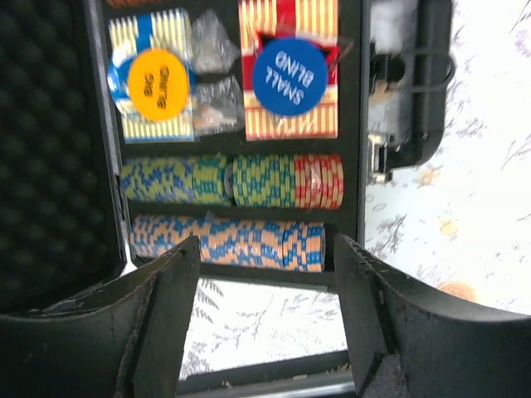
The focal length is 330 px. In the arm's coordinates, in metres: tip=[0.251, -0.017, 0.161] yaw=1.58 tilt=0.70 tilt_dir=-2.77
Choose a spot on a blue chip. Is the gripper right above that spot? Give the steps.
Blue chip: at (290, 70)
Spot straight below the gripper: (303, 202)
Offset right in the picture ≈ -0.007 m
Offset up in the picture ≈ 0.086 m
Picture right, in the arm's axes = (cos(yaw), sin(yaw)) = (cos(1.58), sin(1.58)) = (-0.009, 1.000)
Picture up, in the arm's axes = (-sin(yaw), cos(yaw)) = (-1.000, -0.009)
Move = offset right * picture right + offset up * picture up = -0.007 * (-0.009, 1.000) + 0.086 * (-1.000, -0.009) = (-0.086, -0.008) m
Target = tip + move = (0.251, -0.017) + (-0.086, -0.008) = (0.165, -0.025) m
Length of the move = sqrt((-0.086)^2 + (-0.008)^2) = 0.086 m
Lined up (within 0.02 m)? 0.086 >= 0.02, so no
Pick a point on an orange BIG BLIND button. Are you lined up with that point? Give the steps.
Orange BIG BLIND button: at (158, 79)
Spot straight below the gripper: (303, 202)
Offset right in the picture ≈ -0.103 m
Offset up in the picture ≈ 0.086 m
Picture right, in the arm's axes = (cos(yaw), sin(yaw)) = (cos(1.58), sin(1.58)) = (-0.009, 1.000)
Picture up, in the arm's axes = (-sin(yaw), cos(yaw)) = (-1.000, -0.009)
Move = offset right * picture right + offset up * picture up = -0.103 * (-0.009, 1.000) + 0.086 * (-1.000, -0.009) = (-0.085, -0.104) m
Target = tip + move = (0.251, -0.017) + (-0.085, -0.104) = (0.166, -0.121) m
Length of the move = sqrt((-0.085)^2 + (-0.104)^2) = 0.134 m
Lined up (within 0.02 m)? 0.134 >= 0.02, so no
